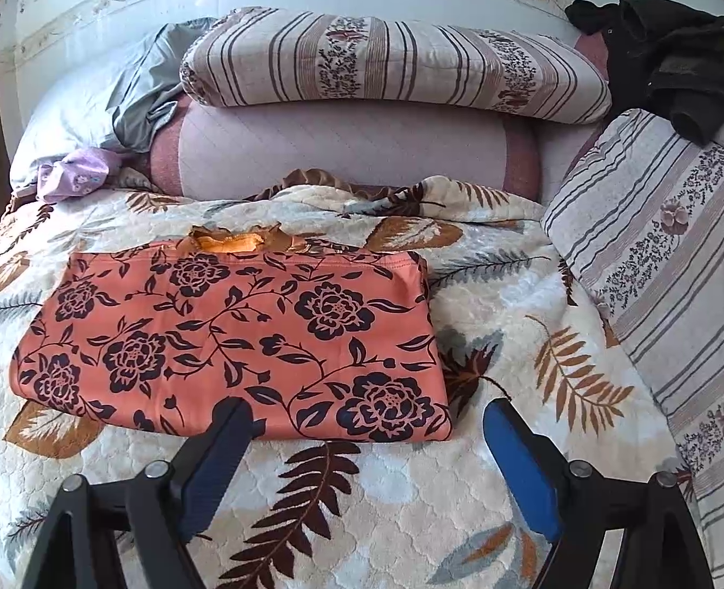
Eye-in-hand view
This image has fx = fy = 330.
camera proximity the spot at [193, 288] vs the spot at [581, 59] ... The spot at [193, 288].
camera-to-spot at [300, 523] distance ... 201 mm.
depth to the spot at [429, 481] ... 235 mm.
closest between the spot at [245, 128] and the spot at [95, 458] ... The spot at [95, 458].
distance the spot at [300, 523] to the spot at [95, 458] ... 197 mm.
